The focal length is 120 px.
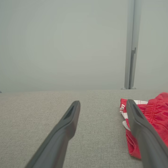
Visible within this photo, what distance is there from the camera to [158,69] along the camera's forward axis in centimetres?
68.3

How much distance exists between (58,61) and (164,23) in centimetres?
65.9

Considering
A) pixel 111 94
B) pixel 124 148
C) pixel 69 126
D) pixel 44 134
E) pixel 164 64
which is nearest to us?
pixel 69 126

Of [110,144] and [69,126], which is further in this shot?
[110,144]

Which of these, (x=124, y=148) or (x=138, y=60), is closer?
(x=124, y=148)

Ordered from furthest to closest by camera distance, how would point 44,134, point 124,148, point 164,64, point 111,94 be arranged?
point 164,64
point 111,94
point 44,134
point 124,148

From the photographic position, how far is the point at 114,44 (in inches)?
26.20

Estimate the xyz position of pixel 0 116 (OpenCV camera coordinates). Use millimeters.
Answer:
(-261, 101, 396)

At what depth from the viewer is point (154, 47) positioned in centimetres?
63.4

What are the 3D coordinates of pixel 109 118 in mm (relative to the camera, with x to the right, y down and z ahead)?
(69, 92, 307)

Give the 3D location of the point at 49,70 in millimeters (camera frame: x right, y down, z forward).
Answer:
(-225, -90, 801)

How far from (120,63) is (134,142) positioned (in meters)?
0.570

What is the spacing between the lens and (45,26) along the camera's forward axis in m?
0.684

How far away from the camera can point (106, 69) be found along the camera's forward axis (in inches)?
29.11

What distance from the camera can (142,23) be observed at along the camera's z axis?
1.936 feet

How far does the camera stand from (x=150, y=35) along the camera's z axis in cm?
60.9

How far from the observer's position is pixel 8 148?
0.895 ft

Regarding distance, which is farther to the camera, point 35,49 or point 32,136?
point 35,49

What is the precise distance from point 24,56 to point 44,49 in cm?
14.4

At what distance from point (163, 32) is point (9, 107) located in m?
0.816

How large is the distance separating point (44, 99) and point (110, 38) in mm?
482

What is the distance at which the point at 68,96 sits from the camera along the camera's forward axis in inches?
17.75

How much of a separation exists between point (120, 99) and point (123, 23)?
49.4 cm
